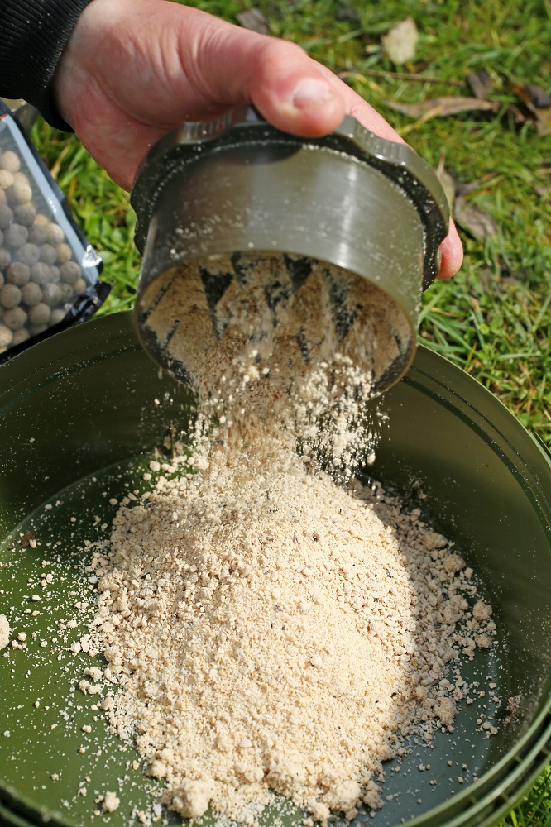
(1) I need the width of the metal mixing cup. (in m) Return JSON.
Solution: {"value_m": 0.087}
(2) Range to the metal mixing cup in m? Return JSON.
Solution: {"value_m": 0.339}
